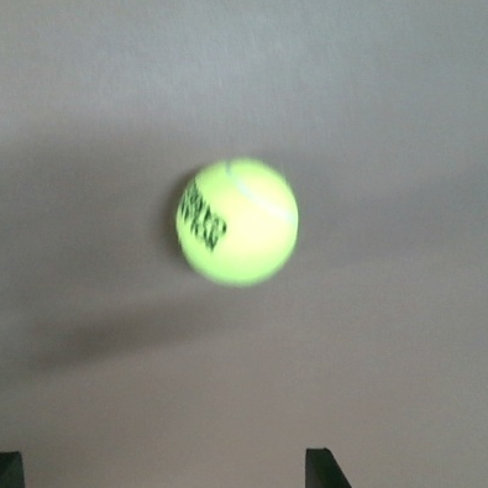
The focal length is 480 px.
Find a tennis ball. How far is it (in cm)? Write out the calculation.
Pixel: (236, 220)
Endpoints: (236, 158), (236, 286)
Apparent size = 286 - 158 = 128 px
Actual size: about 7.0 cm
Distance from the camera = focal length * actual size / apparent size = 480 * 7.0 / 128 = 26.2 cm
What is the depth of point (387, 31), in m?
0.27
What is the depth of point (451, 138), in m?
0.29
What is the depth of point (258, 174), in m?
0.26
